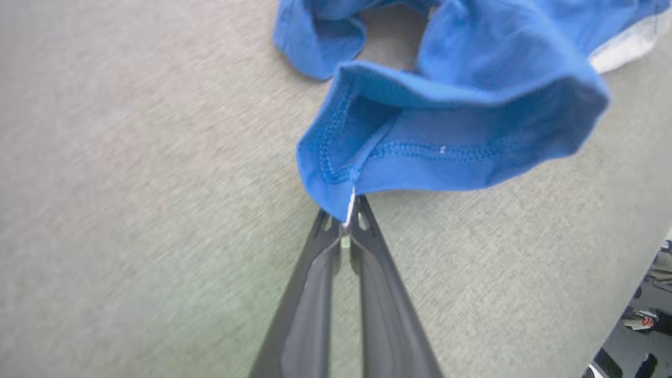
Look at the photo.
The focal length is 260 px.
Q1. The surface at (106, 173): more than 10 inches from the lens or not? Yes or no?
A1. No

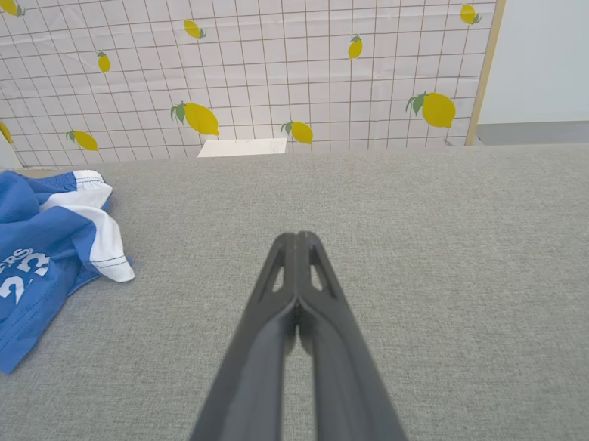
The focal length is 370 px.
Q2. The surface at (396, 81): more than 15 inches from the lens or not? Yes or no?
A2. Yes

